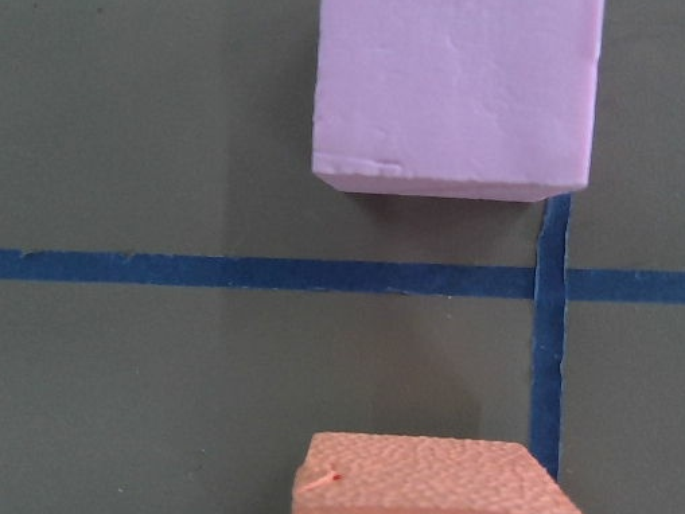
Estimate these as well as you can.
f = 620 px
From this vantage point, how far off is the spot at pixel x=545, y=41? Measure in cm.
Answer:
13.3 cm
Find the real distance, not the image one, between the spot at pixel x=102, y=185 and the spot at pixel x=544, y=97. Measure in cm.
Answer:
13.9 cm
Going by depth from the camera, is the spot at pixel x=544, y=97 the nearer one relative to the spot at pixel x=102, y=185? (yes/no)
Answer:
yes
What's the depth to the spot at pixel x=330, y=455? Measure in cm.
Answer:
14.8 cm
